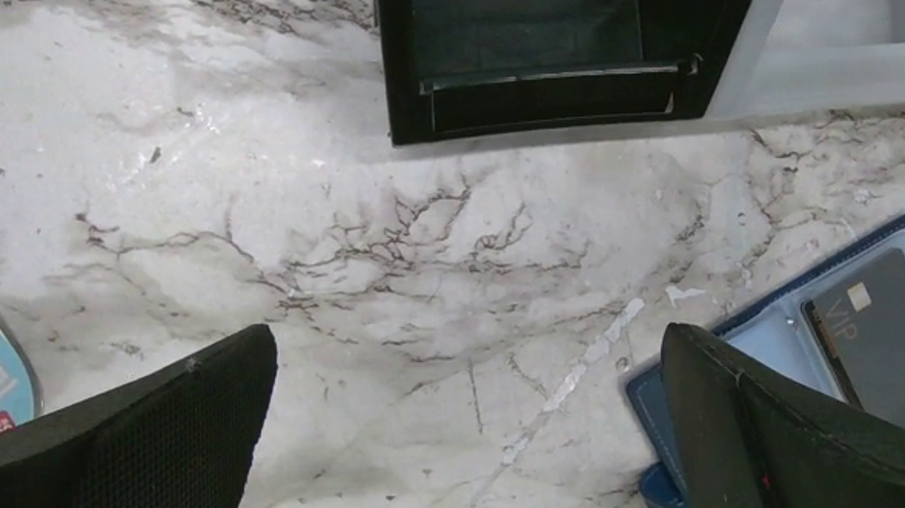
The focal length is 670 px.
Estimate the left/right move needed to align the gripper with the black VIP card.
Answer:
17.6 centimeters to the right
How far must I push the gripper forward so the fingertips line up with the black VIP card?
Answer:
Approximately 8.1 centimeters
